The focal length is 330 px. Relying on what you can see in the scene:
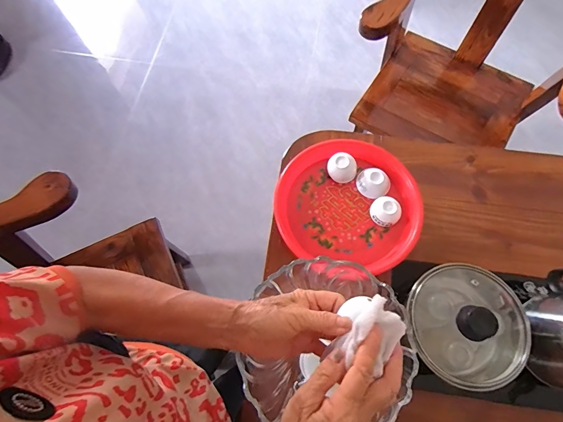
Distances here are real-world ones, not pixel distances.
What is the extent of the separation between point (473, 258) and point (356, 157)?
27.0 cm

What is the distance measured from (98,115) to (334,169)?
1.442 metres

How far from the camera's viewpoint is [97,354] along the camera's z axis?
1.113 feet

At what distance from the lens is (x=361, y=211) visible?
0.600 metres

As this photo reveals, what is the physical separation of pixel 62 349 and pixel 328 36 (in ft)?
6.128

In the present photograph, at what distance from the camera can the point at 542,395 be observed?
1.785 feet

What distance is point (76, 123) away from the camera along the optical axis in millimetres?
1568

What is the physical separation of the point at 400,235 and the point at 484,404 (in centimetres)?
27.9

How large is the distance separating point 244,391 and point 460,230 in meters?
0.447

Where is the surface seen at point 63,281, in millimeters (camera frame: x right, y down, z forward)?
(-207, 67, 311)

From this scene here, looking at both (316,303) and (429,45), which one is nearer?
(316,303)

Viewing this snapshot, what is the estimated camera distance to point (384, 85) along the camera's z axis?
1.112 m

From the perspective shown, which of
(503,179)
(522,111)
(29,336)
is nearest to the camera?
(29,336)

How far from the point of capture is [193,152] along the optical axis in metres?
1.452

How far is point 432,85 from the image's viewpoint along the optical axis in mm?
1115

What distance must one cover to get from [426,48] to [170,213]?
1.174m

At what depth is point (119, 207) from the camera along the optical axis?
135.2 cm

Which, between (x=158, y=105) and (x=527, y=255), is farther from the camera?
(x=158, y=105)

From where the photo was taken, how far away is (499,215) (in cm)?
59.8

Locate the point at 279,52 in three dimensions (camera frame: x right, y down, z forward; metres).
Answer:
(-0.009, -0.804, 1.665)

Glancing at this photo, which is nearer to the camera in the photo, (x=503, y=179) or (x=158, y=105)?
(x=503, y=179)

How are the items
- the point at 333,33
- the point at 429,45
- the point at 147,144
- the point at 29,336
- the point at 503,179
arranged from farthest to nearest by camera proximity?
the point at 333,33 > the point at 147,144 > the point at 429,45 > the point at 503,179 > the point at 29,336

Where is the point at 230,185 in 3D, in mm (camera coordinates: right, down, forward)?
(-215, -109, 1392)
